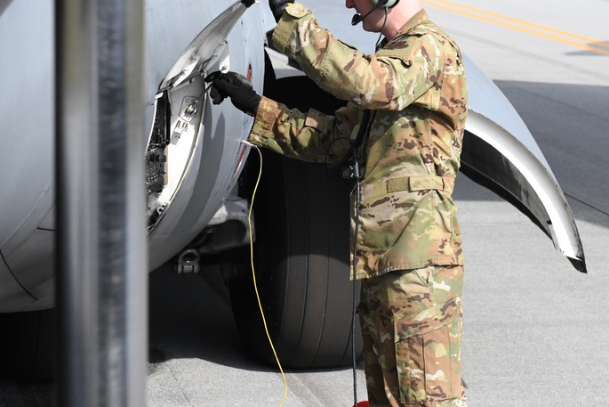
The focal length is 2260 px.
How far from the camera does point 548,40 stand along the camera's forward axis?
3130cm

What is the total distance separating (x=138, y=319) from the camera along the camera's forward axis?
1541 millimetres

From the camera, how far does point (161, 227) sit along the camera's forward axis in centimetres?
697

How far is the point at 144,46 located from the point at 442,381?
5471mm

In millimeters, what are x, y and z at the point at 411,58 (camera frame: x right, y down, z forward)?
(327, -444, 6910)

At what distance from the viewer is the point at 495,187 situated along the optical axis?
33.8ft

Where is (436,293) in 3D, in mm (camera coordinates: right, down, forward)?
(408, 279, 7002)

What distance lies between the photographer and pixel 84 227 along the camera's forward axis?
4.93 ft

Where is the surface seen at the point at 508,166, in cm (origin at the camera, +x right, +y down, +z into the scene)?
(88, -16, 970)

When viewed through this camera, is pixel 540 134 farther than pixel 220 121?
Yes

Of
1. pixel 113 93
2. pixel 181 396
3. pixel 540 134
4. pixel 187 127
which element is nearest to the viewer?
pixel 113 93

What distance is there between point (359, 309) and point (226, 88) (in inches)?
34.8

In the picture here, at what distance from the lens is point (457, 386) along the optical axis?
702cm

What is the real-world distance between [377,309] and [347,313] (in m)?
2.79

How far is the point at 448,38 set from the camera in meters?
7.29

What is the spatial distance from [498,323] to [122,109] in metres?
10.1

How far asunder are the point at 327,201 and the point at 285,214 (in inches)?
8.4

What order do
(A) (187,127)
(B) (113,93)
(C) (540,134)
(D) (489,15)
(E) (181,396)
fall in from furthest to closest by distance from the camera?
(D) (489,15) > (C) (540,134) > (E) (181,396) > (A) (187,127) > (B) (113,93)

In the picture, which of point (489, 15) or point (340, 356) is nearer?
point (340, 356)

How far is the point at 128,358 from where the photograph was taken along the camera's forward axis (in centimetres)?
154

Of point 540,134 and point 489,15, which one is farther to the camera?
point 489,15

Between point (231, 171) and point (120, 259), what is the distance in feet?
20.7

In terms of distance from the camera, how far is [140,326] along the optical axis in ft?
5.08
